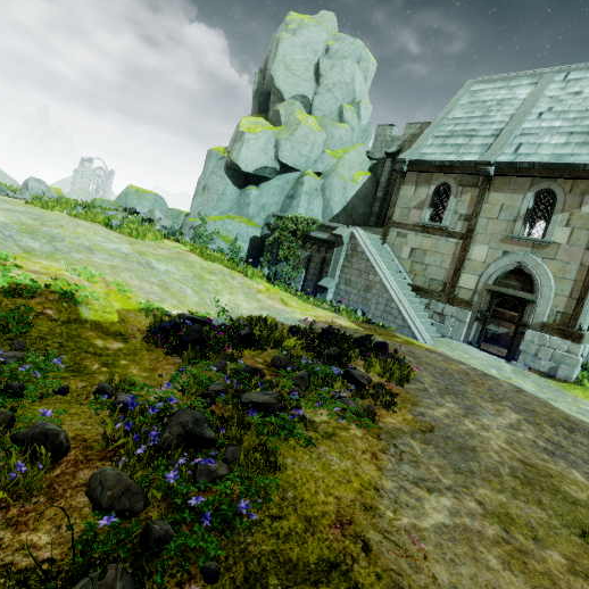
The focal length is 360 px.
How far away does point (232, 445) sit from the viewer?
167 inches

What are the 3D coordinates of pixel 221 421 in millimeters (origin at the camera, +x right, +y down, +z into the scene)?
(-946, 1612, 4694)

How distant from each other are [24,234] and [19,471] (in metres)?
8.53

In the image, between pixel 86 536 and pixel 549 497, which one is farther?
pixel 549 497

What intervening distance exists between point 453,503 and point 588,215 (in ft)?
43.3

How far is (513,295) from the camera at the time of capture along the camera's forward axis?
14.4 m

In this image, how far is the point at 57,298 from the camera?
6328 mm

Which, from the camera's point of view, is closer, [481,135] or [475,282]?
[475,282]

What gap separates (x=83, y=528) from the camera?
280 cm

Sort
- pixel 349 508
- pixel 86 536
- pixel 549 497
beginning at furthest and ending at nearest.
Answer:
1. pixel 549 497
2. pixel 349 508
3. pixel 86 536

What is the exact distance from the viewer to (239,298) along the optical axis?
12781 mm

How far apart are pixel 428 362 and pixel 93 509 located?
10.1 metres

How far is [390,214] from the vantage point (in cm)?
1830

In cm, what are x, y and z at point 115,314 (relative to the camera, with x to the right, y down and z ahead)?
(-347, 37, 693)

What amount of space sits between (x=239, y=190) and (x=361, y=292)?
37.6ft

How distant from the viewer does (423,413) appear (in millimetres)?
7068

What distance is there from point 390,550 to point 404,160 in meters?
17.0

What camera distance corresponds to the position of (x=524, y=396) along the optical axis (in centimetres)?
1035

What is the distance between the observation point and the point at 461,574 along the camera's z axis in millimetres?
3454

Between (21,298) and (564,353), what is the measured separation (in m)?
15.7

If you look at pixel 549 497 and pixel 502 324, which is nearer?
pixel 549 497

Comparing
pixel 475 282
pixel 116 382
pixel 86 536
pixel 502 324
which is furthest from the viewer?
pixel 502 324

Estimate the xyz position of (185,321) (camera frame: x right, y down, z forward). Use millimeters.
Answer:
(-2428, 579, 8039)
